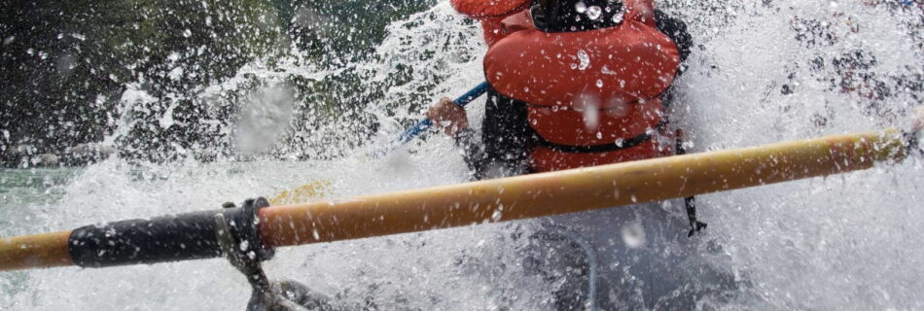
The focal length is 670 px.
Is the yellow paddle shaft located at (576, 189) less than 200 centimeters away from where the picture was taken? Yep.
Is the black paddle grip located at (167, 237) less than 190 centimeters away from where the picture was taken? Yep.
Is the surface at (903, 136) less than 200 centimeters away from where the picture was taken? Yep.
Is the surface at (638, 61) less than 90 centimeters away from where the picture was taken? Nope.
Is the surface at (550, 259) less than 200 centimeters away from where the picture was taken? Yep.
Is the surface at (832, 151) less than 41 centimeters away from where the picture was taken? Nope.
